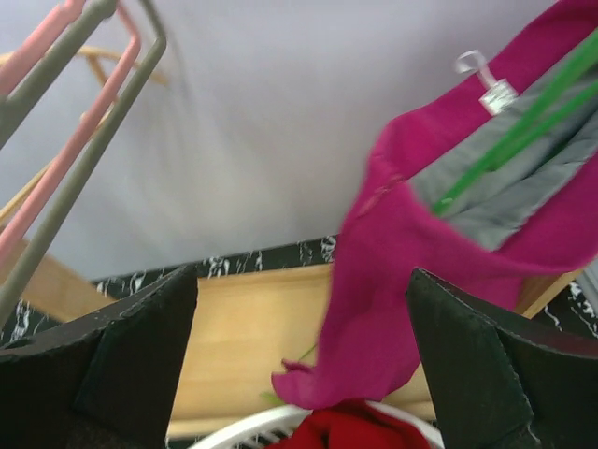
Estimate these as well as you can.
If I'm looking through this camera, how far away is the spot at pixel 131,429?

roughly 3.7 inches

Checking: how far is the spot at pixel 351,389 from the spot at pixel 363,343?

roughly 2.5 inches

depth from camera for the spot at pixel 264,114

roughly 17.8 inches

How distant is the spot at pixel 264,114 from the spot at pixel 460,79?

roughly 9.6 inches

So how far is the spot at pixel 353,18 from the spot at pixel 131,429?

roughly 15.6 inches

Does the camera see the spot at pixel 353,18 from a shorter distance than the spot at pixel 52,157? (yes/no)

yes

